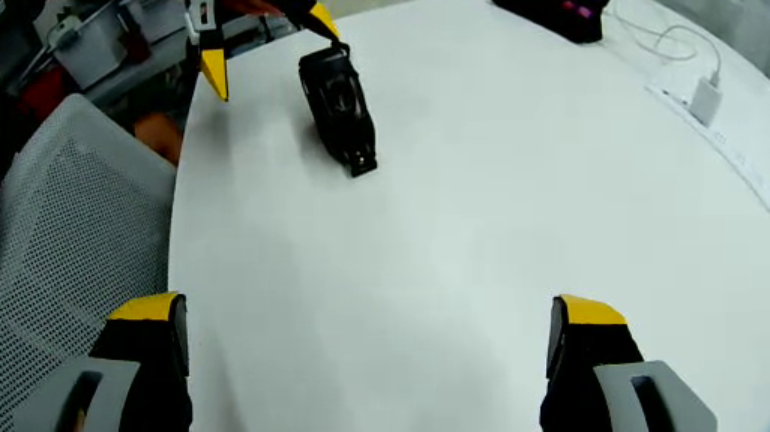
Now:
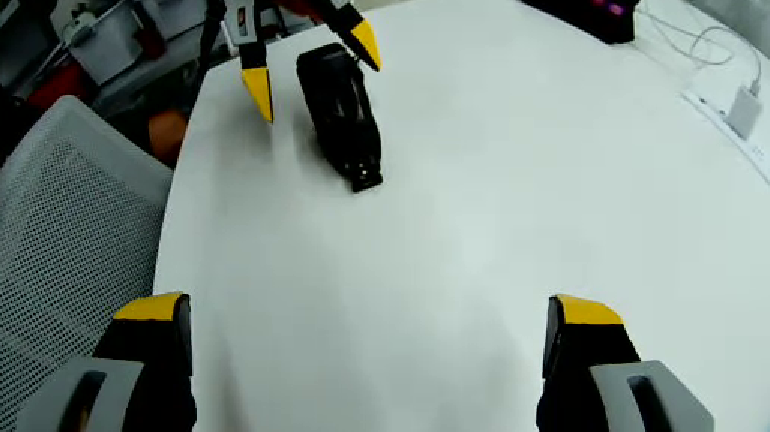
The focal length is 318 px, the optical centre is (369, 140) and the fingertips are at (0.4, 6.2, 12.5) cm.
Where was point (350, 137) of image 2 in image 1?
[348, 128]
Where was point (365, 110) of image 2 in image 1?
[361, 105]
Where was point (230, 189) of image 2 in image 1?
[235, 181]
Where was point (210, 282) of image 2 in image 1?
[210, 281]
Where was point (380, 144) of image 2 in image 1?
[374, 134]
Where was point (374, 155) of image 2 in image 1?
[369, 144]
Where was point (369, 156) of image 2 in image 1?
[365, 145]
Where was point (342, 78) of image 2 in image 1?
[342, 77]
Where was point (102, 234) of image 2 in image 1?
[112, 227]
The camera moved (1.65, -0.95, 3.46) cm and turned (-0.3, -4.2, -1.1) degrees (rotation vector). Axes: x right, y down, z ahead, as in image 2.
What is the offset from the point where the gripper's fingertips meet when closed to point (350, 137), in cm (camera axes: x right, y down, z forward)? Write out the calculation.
In image 1: (348, 128)
Lens distortion: small
With the camera's turn undone = (348, 128) rotated by (0.3, 4.2, 1.1) degrees = (372, 126)
Parallax in x = 372 − 350 = 22 px
Pixels from centre = 372 − 369 = 3 px
Depth = (focal length × move right − pixels from centre × move ahead) ÷ parallax = (318 × 1.65 − 3 × 3.46) ÷ 22 = (524.7 − 10.38) ÷ 22 = 514.32 ÷ 22 = 23.4 cm
Right of the camera = (x − centre x) × depth ÷ focal length = (350 − 369) × 23.4 ÷ 318 = -1.4 cm
Down from the camera = (y − centre y) × depth ÷ focal length = (137 − 140) × 23.4 ÷ 318 = -0.2 cm
Offset = (right, down, depth) − fingertips = (-1.4, -0.2, 23.4) − (0.4, 6.2, 12.5) = (-1.8, -6.4, 10.9) cm
Would closing now pinch that exact spot? no
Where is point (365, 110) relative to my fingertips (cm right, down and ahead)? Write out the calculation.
In image 1: (361, 105)
Lens distortion: small
With the camera's turn undone = (361, 105) rotated by (0.3, 4.2, 1.1) degrees = (385, 103)
Parallax in x = 385 − 365 = 20 px
Pixels from centre = 385 − 369 = 16 px
Depth = (focal length × move right − pixels from centre × move ahead) ÷ parallax = (318 × 1.65 − 16 × 3.46) ÷ 20 = (524.7 − 55.36) ÷ 20 = 469.34 ÷ 20 = 23.5 cm
Right of the camera = (x − centre x) × depth ÷ focal length = (365 − 369) × 23.5 ÷ 318 = -0.3 cm
Down from the camera = (y − centre y) × depth ÷ focal length = (110 − 140) × 23.5 ÷ 318 = -2.2 cm
Offset = (right, down, depth) − fingertips = (-0.3, -2.2, 23.5) − (0.4, 6.2, 12.5) = (-0.7, -8.4, 11.0) cm
Would closing now pinch that exact spot? no
